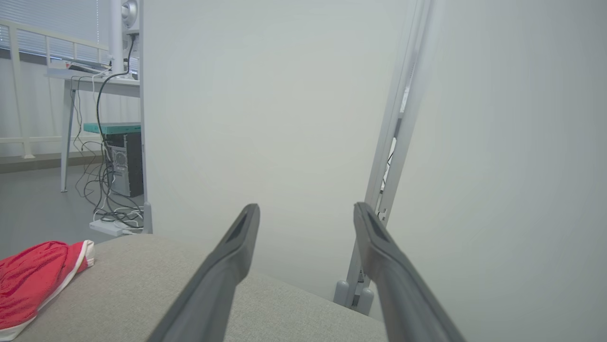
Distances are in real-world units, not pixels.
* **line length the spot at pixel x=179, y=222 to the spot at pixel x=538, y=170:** 1178 millimetres.
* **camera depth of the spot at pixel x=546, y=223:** 495 millimetres.
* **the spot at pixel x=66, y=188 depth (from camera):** 1607 millimetres.
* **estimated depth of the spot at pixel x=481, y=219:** 549 millimetres.
